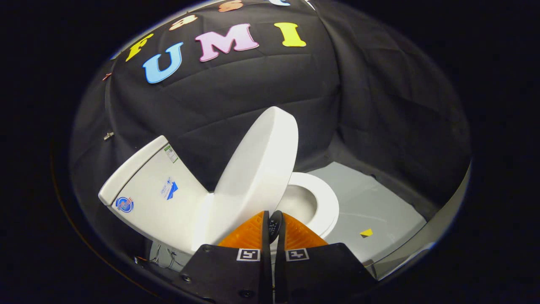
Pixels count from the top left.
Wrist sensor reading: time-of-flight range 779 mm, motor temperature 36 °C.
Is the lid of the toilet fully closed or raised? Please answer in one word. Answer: Raised
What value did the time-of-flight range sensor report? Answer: 779 mm
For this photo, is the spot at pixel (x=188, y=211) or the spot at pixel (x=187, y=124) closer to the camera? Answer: the spot at pixel (x=188, y=211)
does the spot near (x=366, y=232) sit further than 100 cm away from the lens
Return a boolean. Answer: false
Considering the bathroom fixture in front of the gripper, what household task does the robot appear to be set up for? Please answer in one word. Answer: Cleaning
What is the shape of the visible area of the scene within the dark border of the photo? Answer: The visible area is roughly circular, with its top and bottom cut off.
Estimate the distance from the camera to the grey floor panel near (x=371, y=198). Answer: 59.1 cm
